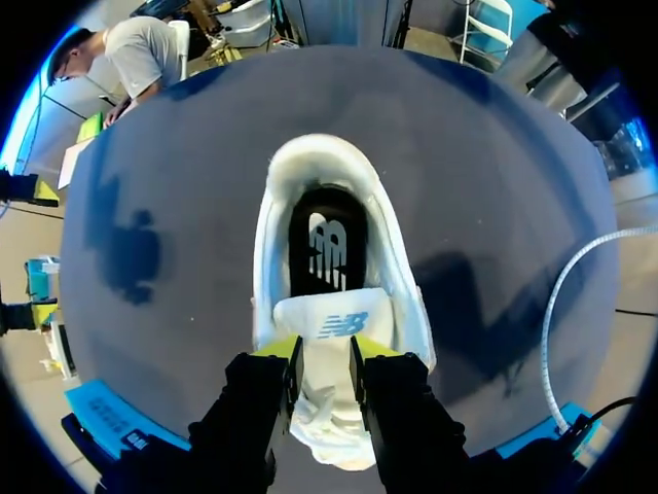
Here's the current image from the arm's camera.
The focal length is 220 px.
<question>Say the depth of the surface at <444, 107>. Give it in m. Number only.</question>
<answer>0.202</answer>
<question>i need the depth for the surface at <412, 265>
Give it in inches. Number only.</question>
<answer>7.7</answer>
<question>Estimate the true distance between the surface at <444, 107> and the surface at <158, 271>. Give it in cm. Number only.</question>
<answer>42.3</answer>
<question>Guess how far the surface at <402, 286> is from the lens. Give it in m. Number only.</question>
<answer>0.107</answer>
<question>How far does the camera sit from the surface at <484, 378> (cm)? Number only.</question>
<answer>17.9</answer>
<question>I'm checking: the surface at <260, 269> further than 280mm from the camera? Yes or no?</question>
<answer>no</answer>
